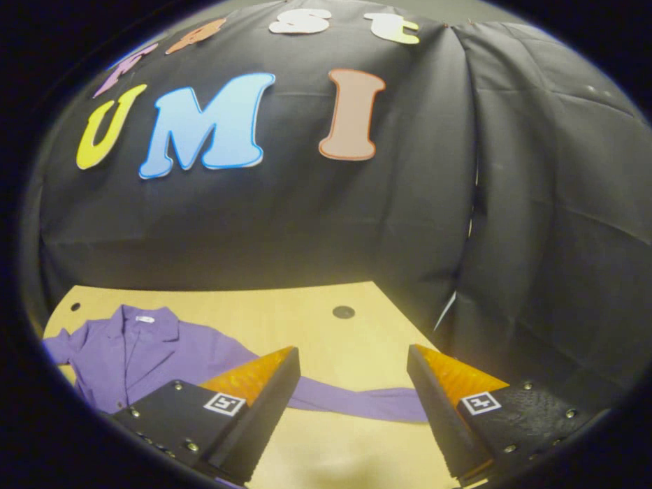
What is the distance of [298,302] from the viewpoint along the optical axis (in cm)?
53.6

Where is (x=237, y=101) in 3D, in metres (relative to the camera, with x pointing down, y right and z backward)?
(-0.399, -0.232, -0.420)

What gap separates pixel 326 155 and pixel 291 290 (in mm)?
410

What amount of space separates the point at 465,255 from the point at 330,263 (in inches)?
16.96

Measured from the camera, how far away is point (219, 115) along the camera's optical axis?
1.382ft

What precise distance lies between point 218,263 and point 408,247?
1.808 ft

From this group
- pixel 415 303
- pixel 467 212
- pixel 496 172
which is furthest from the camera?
pixel 415 303

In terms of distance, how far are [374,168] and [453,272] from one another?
0.452 metres

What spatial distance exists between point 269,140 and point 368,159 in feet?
0.874

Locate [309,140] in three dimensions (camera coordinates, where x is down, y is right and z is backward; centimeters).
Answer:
(-29.3, -4.7, -50.9)

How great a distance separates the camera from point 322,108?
1.584 ft

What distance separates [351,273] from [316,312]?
0.222 m

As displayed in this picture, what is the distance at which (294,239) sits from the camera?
23.46 inches

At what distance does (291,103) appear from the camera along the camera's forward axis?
46.2 cm

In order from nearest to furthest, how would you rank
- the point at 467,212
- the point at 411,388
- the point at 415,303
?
the point at 411,388 → the point at 467,212 → the point at 415,303

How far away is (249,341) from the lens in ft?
1.283

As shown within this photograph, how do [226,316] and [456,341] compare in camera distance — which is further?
[456,341]

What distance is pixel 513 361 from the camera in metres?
0.398

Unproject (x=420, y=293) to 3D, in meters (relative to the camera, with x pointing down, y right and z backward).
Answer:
(0.183, 0.310, -0.683)

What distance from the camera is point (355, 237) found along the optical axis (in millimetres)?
635

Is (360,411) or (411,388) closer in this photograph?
(360,411)

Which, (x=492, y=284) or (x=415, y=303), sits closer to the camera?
(x=492, y=284)

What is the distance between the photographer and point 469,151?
536 millimetres
